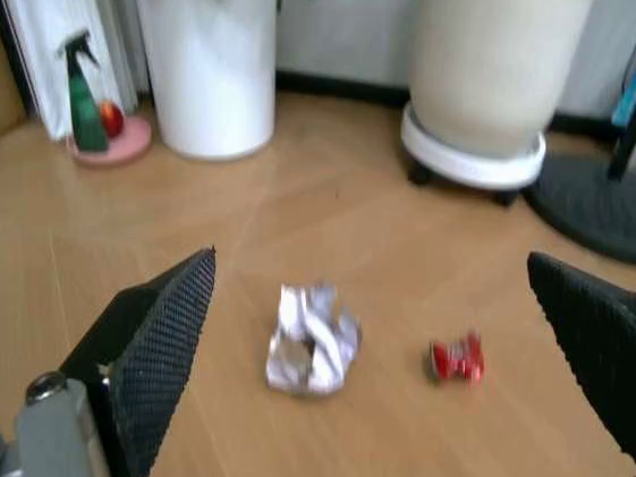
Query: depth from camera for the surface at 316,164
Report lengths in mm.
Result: 1056 mm
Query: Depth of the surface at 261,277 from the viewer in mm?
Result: 735 mm
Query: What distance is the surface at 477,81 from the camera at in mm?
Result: 804 mm
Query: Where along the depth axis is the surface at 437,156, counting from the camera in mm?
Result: 917 mm
